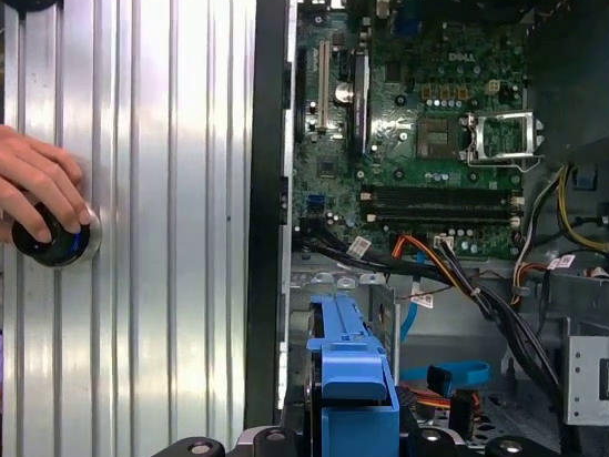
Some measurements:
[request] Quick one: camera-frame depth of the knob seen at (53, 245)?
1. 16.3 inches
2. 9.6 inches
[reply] 1.
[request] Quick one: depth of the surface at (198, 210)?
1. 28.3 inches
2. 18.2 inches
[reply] 2.
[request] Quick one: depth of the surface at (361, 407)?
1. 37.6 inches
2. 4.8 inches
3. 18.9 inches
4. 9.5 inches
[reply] 2.
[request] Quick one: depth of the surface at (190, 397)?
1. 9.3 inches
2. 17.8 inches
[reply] 2.
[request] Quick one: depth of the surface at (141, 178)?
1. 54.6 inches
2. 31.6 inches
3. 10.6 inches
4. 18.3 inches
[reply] 4.
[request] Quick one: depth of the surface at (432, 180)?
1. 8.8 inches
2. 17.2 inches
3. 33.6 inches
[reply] 2.
